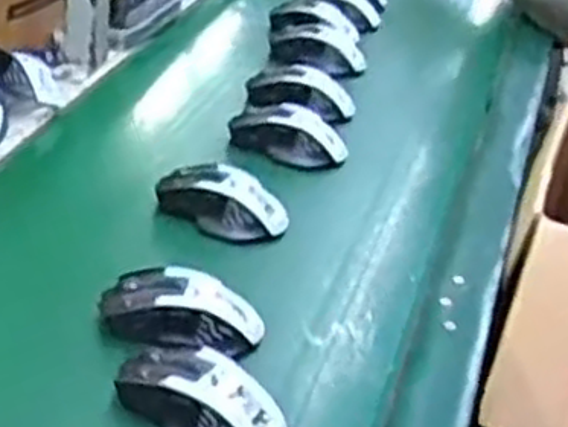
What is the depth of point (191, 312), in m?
0.70
